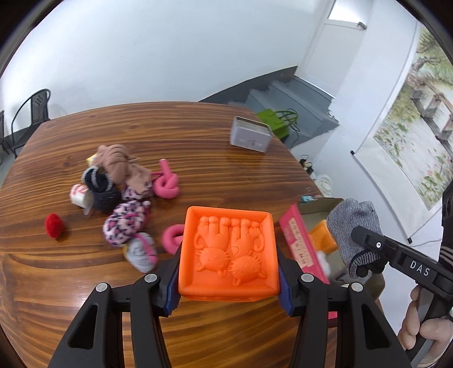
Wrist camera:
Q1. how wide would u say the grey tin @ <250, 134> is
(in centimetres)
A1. About 11 cm.

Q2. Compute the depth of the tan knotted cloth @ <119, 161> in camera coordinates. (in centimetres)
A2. About 23 cm.

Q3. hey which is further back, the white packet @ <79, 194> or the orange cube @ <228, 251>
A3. The white packet.

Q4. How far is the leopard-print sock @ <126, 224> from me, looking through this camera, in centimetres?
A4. About 20 cm.

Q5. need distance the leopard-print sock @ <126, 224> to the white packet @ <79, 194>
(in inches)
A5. About 5 in.

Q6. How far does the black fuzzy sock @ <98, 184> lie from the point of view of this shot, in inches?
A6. About 9 in.

